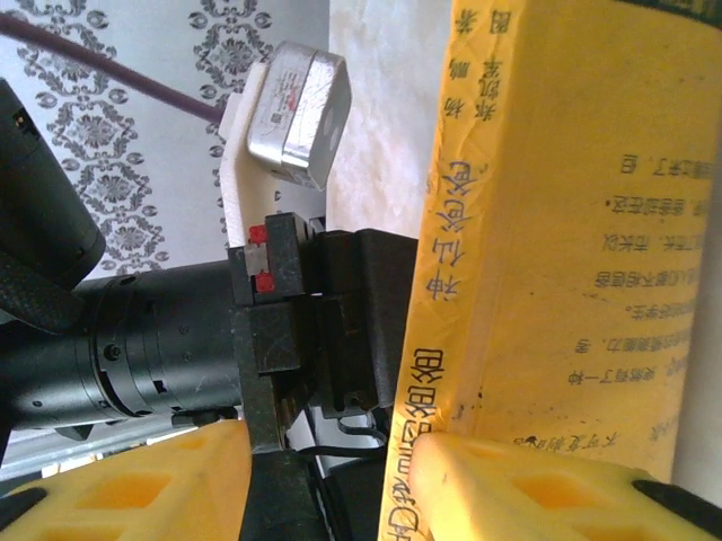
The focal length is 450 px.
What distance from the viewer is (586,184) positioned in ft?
0.296

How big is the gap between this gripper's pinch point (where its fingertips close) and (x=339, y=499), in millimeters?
241

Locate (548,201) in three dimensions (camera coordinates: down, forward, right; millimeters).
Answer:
(-15, 89, 38)

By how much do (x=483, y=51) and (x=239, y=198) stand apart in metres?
0.096

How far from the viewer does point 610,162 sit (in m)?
0.090

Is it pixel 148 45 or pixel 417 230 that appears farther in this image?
pixel 148 45

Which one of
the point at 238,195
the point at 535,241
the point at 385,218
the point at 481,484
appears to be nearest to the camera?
the point at 481,484

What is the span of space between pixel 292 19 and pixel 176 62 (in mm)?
110

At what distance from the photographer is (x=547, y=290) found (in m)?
0.094

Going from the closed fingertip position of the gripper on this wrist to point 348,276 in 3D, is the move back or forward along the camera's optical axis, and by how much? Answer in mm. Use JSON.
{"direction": "forward", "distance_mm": 56}

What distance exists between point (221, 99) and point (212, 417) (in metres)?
0.347

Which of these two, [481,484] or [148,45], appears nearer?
[481,484]

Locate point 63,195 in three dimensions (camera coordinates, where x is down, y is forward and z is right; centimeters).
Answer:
(-2.5, 13.5, -9.2)

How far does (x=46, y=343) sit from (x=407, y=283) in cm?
12.6

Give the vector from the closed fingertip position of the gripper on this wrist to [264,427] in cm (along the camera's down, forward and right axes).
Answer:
(0.8, 3.1, -2.8)

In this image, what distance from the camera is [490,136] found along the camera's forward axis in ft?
0.262

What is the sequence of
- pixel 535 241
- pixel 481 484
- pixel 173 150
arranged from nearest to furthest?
1. pixel 481 484
2. pixel 535 241
3. pixel 173 150

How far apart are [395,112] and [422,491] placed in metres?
0.237

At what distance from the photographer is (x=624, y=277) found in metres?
0.098

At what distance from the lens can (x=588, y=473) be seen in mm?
71

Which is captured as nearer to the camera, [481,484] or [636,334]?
[481,484]

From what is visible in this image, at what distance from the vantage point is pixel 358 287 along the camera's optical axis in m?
0.151

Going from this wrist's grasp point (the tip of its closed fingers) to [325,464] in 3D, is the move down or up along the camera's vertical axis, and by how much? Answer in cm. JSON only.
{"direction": "down", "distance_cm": 10.8}

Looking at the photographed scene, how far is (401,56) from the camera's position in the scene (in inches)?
10.06

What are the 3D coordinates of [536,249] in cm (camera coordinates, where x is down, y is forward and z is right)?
(-0.5, 9.1, 3.6)

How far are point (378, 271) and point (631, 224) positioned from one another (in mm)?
76

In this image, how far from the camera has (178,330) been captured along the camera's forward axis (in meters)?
0.151
